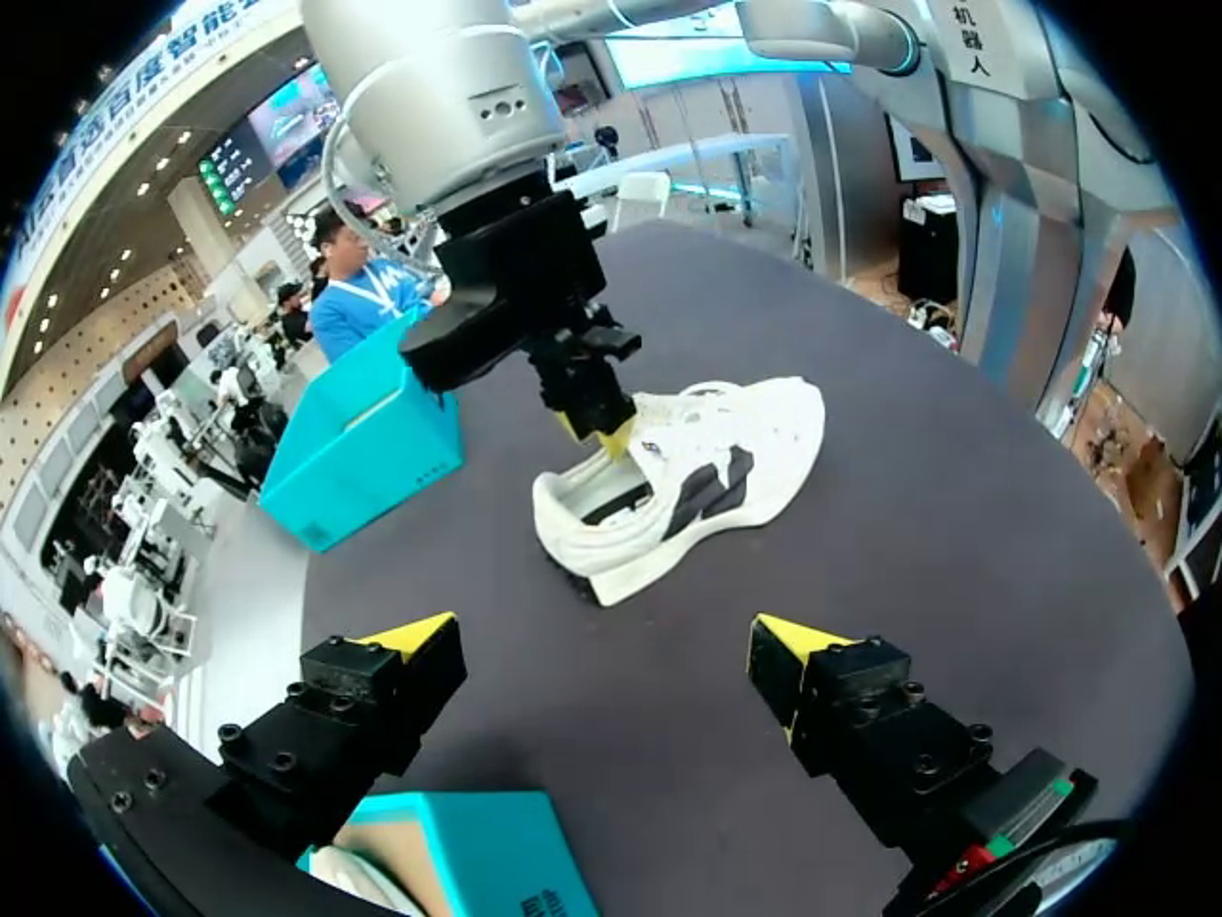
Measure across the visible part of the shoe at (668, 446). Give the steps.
Actual span ≈ 12.8 cm
Edge pixels: (641, 395), (715, 533)
Apparent span = √((715 − 641)² + (533 − 395)²) = 157 px
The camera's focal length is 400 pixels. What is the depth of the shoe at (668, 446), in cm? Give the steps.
Depth = focal length × actual span / apparent span = 400 × 12.8 / 157 = 32.6 cm
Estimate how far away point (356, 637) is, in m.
0.391
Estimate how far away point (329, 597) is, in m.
0.451
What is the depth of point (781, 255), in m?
2.199
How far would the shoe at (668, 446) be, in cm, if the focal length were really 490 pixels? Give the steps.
Depth = focal length × actual span / apparent span = 490 × 12.8 / 157 = 39.9 cm
